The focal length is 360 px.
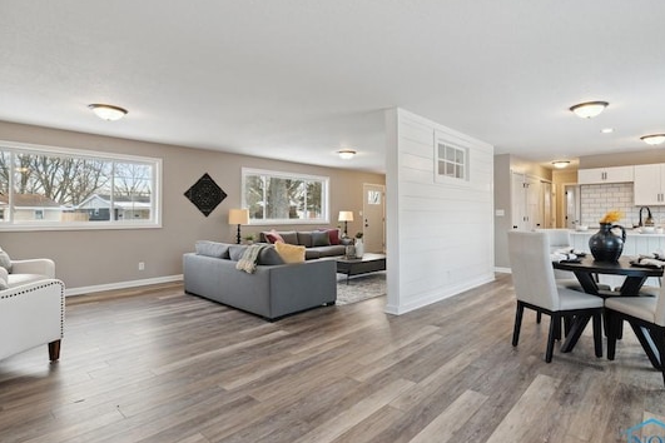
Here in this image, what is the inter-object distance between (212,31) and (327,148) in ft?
14.2

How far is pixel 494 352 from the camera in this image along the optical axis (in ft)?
9.87

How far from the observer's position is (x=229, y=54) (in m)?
2.88

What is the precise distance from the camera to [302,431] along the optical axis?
201 centimetres

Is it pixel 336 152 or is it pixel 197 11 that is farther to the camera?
pixel 336 152

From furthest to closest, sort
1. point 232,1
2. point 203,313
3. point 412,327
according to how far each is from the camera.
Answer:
point 203,313, point 412,327, point 232,1

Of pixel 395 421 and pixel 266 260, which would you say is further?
pixel 266 260

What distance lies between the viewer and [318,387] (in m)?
2.51

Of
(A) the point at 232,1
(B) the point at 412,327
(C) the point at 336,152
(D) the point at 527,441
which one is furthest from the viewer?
(C) the point at 336,152

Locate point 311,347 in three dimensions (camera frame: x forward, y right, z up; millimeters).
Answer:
(3272, -176, -1121)

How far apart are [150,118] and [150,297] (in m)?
2.51

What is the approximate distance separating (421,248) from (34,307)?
3.81m

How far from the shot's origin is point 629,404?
2109 mm

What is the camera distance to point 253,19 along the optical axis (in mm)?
2334

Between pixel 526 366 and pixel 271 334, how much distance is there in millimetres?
2310

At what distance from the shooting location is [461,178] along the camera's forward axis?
18.3ft

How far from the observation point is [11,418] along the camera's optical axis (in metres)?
2.27

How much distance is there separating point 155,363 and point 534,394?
2810 millimetres

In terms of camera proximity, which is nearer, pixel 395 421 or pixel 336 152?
pixel 395 421

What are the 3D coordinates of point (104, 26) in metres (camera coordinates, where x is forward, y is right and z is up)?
(2.51, -1.52, 1.31)

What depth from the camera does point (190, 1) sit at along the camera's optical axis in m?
2.16

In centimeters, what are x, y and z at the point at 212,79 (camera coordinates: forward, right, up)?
(343, -111, 134)

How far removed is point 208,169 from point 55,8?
489 centimetres
